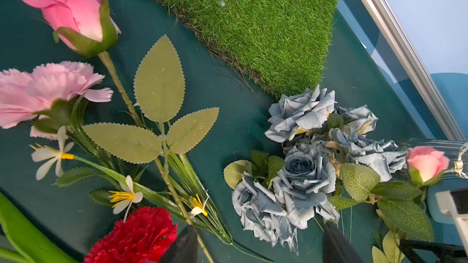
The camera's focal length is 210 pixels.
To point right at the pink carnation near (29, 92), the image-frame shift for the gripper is up.
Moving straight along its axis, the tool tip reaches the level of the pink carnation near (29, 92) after 0.059 metres.
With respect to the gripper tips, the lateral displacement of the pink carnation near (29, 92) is 0.145 metres left.
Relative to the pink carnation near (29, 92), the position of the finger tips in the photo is lower.
